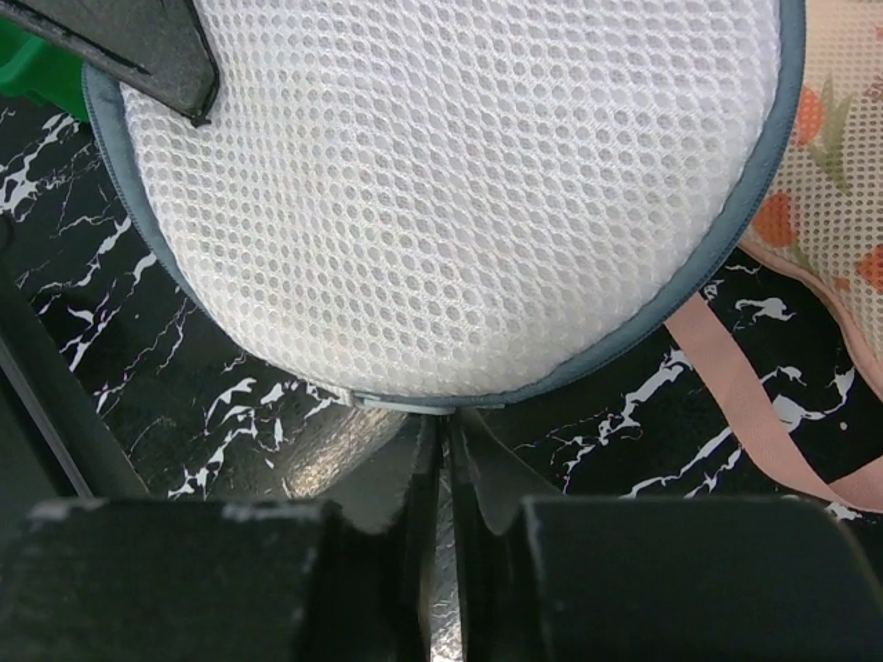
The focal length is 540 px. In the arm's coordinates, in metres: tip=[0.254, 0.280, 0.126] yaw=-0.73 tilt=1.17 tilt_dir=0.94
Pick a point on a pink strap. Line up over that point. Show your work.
Pink strap: at (719, 362)
Going straight down, the gripper lands at: (440, 407)
Offset right in the image ~ 0.100 m
Offset up in the image ~ 0.032 m
Image right, in the arm's axes = (cos(yaw), sin(yaw)) = (cos(-0.73), sin(-0.73)) = (0.745, -0.667)
Image up, in the arm's axes = (-sin(yaw), cos(yaw)) = (0.667, 0.745)
Move = offset right * image right + offset up * image up = 0.100 * (0.745, -0.667) + 0.032 * (0.667, 0.745) = (0.096, -0.043) m
Target = tip + move = (0.254, 0.280) + (0.096, -0.043) = (0.350, 0.237) m
Length of the move = sqrt(0.096**2 + (-0.043)**2) = 0.105 m
Lined up before the move (within 0.02 m)? 0.105 >= 0.02, so no
